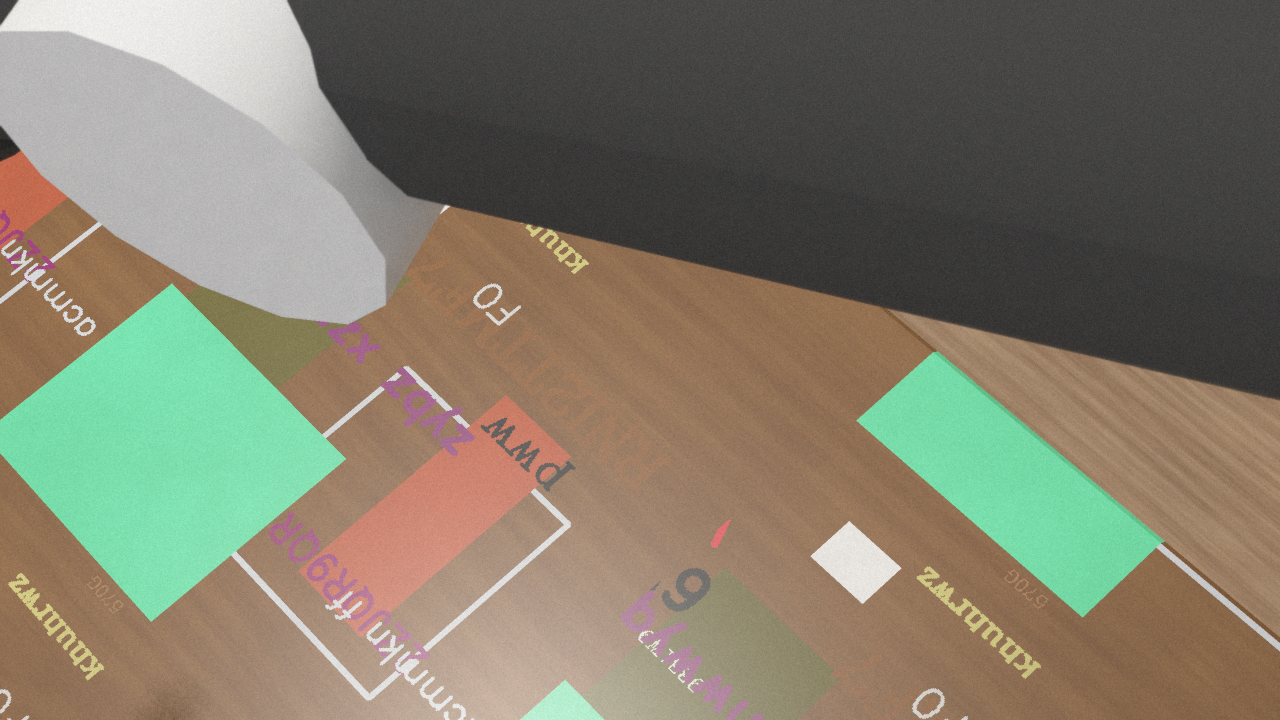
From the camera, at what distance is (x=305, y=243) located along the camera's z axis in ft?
1.30

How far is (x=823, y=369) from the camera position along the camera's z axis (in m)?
0.75

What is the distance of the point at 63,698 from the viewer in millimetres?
730

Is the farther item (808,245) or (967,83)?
(808,245)

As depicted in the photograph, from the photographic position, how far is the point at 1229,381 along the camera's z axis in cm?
28.8

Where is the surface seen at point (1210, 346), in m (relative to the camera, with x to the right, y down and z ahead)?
(0.064, -0.002, 0.280)

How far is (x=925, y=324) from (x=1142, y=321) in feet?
4.20

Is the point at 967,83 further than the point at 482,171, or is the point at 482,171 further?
the point at 482,171

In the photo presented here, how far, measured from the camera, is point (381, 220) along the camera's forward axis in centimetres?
38.4

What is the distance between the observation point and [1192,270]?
27.3 centimetres

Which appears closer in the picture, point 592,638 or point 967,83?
point 967,83

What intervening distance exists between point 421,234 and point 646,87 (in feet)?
0.29

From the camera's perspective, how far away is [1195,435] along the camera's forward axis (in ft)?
4.92

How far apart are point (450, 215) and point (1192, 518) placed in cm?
79.0

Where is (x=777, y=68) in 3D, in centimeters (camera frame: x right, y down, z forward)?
(1.7, -3.6, 30.8)

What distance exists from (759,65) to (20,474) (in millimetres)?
508

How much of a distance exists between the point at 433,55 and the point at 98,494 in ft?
1.44

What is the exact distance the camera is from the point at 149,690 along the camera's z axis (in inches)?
28.65

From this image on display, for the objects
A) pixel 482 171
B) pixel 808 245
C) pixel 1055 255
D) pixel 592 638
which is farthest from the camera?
pixel 592 638

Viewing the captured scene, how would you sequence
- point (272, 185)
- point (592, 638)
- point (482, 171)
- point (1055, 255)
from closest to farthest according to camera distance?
point (1055, 255), point (482, 171), point (272, 185), point (592, 638)

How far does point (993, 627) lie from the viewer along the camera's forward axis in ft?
2.31

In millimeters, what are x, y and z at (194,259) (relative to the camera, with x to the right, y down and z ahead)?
(-75, -17, 423)

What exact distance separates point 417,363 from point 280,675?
0.11 meters
